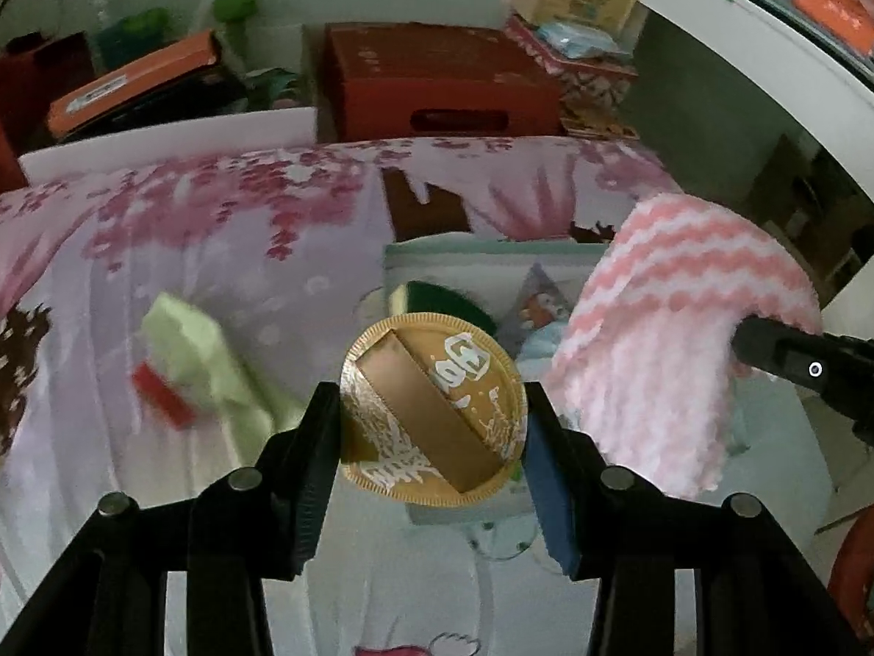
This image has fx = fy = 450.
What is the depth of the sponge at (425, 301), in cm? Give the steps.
Real size ≈ 7.2 cm
Edges: (390, 295), (488, 314)
Apparent size = √((488 - 390)² + (314 - 295)²) = 100 px
Distance from the camera = focal length × real size / apparent size = 450 × 7.2 / 100 = 32.4 cm
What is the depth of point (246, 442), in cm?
27.9
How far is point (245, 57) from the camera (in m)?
0.66
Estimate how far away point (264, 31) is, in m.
0.65
